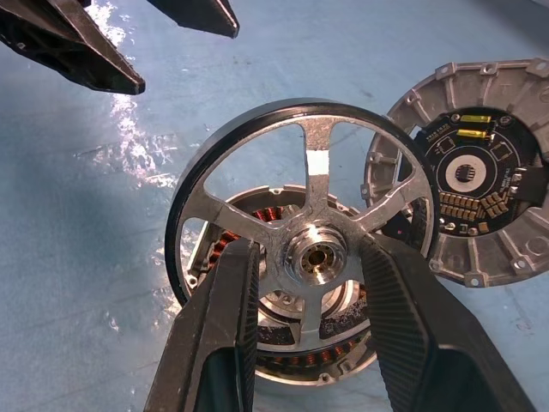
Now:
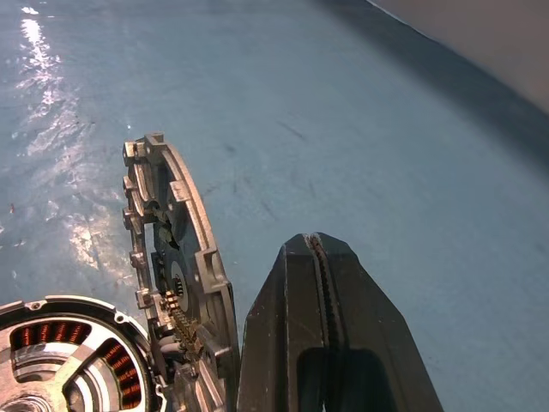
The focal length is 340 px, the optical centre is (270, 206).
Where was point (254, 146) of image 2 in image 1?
[390, 93]
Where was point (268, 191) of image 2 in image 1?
hidden
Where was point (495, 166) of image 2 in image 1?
out of view
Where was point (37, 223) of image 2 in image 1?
hidden
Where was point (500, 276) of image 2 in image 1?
out of view
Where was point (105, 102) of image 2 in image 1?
[254, 47]
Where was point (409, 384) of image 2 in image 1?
on the gripper
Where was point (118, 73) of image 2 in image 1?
[258, 22]
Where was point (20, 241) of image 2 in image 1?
hidden
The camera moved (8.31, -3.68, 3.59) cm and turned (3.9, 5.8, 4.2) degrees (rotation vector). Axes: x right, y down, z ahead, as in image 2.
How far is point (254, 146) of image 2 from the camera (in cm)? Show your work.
Same point in image 1: (390, 93)
Lens distortion: small
With the camera's turn undone = (390, 93) rotated by (-3.9, -5.8, -4.2) degrees = (343, 114)
Shift in x = 343 - 254 = 89 px
Pixels from centre = 343 - 270 = 73 px
Depth = (focal length * move right - pixels from centre * move ahead) / shift = (340 * 8.31 - 73 * 3.59) / 89 = (2825.4 - 262.07) / 89 = 2563.33 / 89 = 28.8 cm
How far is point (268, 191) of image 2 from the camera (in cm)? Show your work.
Same point in image 1: hidden, so can't triangulate
Depth by eye: about 25.1 cm
